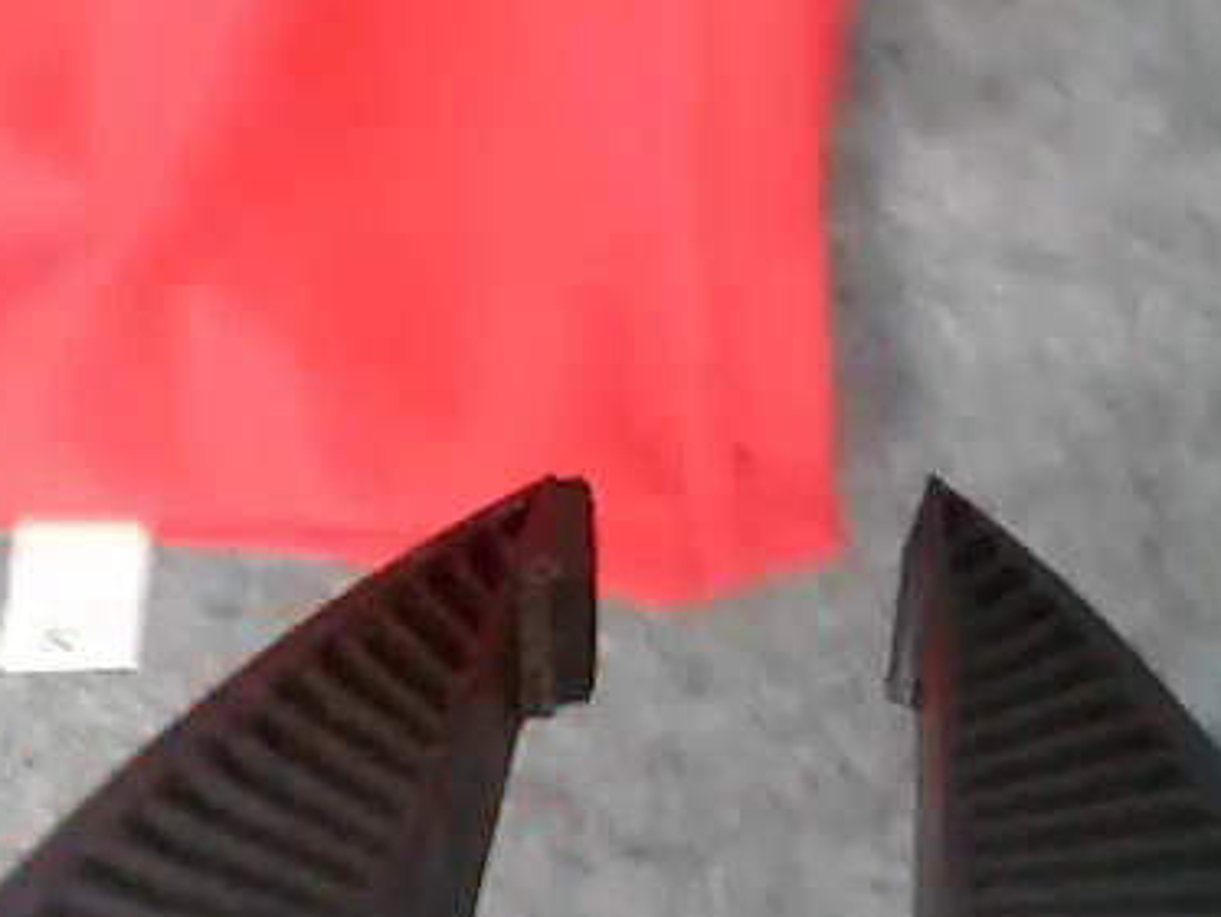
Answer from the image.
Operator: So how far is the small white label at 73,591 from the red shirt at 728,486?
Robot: Around 3.3 inches.
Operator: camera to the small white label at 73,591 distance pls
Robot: Around 7.4 inches.
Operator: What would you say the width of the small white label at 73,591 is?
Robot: Around 0.7 inches.
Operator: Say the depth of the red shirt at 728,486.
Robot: Around 7.1 inches.
